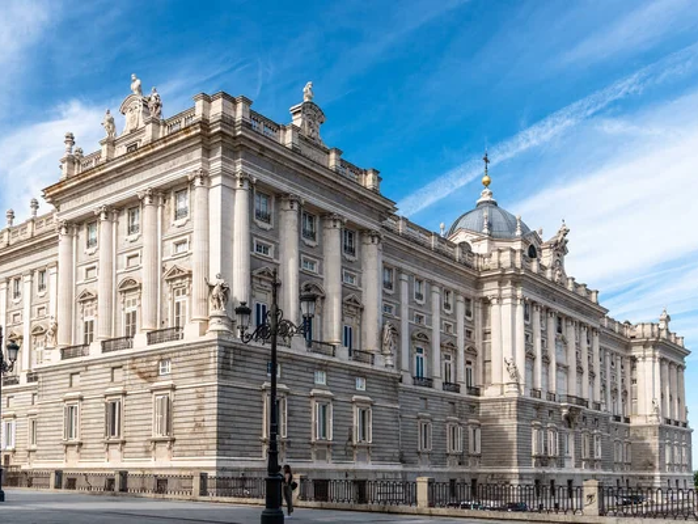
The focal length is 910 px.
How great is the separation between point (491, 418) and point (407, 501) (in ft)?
119

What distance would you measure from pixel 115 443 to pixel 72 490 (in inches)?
164

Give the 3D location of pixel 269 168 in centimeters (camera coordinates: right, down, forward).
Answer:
(-417, -490, 4778)

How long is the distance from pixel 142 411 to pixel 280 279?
9.66 meters

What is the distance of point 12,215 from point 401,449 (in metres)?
33.9

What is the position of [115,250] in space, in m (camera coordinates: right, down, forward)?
(-12.67, -0.61, 49.80)

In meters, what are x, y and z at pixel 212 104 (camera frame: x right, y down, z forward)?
(-6.91, -8.01, 46.44)

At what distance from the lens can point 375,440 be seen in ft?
172

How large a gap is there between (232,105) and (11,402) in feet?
98.4

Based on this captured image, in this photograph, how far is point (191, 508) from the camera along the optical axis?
3117cm

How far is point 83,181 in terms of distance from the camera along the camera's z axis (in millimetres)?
51051

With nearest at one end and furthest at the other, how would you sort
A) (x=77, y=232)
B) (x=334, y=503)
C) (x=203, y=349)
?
(x=334, y=503)
(x=203, y=349)
(x=77, y=232)

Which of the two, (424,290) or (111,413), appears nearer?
(111,413)

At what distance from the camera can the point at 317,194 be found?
5103 cm

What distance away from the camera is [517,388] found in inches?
2806

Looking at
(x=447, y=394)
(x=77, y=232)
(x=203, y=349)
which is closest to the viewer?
(x=203, y=349)

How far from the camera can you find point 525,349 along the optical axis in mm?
74185

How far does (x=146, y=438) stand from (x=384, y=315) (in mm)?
22539

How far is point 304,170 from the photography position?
4957 centimetres

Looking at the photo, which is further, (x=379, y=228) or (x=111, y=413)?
(x=379, y=228)

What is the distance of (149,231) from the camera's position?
47426mm

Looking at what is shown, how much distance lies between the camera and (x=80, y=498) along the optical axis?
3652 centimetres
